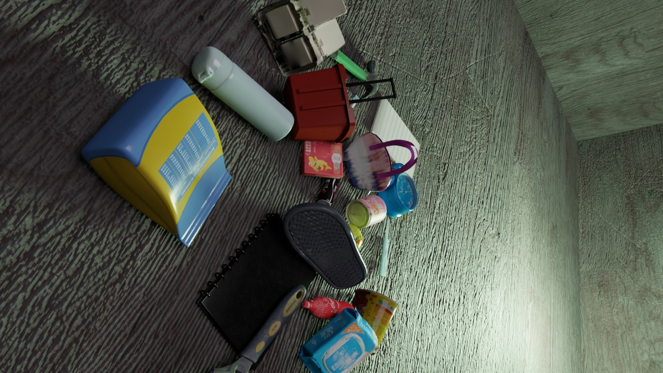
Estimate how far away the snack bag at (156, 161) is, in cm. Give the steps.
Edge pixels: (115, 112), (216, 203)
Actual span across the line of sight ≈ 20.2 cm
Span in pixels = √((216 − 115)² + (203 − 112)²) = 136 px
Focal length ≈ 480 px
Distance from the camera = focal length × actual span / span in pixels = 480 × 20.2 / 136 = 71.3 cm
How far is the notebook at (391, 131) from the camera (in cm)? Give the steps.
Edge pixels: (382, 100), (412, 177)
Actual span across the line of sight ≈ 22.9 cm
Span in pixels = √((412 − 382)² + (177 − 100)²) = 83 px
Distance from the camera = focal length × actual span / span in pixels = 480 × 22.9 / 83 = 132.4 cm
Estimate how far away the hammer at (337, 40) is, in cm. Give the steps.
Edge pixels: (315, 26), (376, 91)
Actual span across the line of sight ≈ 21.4 cm
Span in pixels = √((376 − 315)² + (91 − 26)²) = 89 px
Distance from the camera = focal length × actual span / span in pixels = 480 × 21.4 / 89 = 115.4 cm
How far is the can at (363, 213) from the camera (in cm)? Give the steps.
Edge pixels: (346, 218), (385, 205)
Actual span across the line of sight ≈ 9.5 cm
Span in pixels = √((385 − 346)² + (218 − 205)²) = 41 px
Distance from the camera = focal length × actual span / span in pixels = 480 × 9.5 / 41 = 111.2 cm
